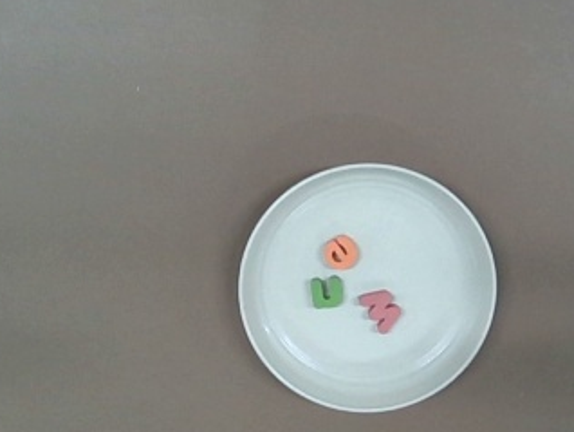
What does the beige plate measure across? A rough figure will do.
~200 millimeters
